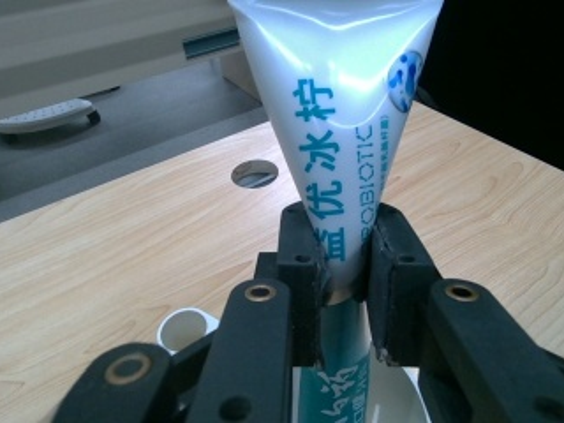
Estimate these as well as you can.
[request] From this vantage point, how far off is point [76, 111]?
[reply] 1.669 metres
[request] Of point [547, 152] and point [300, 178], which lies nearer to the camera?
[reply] point [300, 178]
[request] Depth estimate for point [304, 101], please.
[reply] 0.073 metres
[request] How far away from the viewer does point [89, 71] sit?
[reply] 1.206 metres
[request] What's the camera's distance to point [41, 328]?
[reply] 0.284 metres
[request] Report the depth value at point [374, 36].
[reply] 0.071 metres
